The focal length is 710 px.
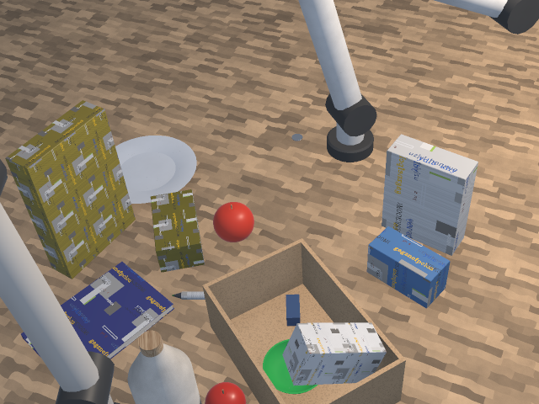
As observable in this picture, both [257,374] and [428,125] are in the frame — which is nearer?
[257,374]

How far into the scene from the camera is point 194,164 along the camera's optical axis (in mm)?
1593

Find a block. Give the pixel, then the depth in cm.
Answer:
[292,310], 127.1 cm

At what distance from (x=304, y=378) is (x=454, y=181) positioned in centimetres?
44.6

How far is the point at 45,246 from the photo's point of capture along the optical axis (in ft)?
4.469

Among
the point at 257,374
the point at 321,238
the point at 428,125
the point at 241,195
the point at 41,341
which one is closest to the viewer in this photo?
the point at 41,341

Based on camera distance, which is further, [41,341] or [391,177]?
[391,177]

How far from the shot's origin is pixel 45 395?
3.970 feet

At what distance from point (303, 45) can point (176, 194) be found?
2.288 ft

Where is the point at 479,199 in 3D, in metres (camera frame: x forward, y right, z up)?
(1.478, 0.439, 0.004)

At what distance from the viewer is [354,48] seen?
191.5cm

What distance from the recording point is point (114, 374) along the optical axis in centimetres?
123.0

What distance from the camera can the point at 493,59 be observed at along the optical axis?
72.37 inches

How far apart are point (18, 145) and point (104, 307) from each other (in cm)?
59.2

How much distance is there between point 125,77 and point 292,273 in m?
0.857

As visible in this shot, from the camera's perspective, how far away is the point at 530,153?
5.152 ft

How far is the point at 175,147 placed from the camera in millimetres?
1644

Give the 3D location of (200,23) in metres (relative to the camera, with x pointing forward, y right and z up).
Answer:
(2.057, -0.199, 0.517)
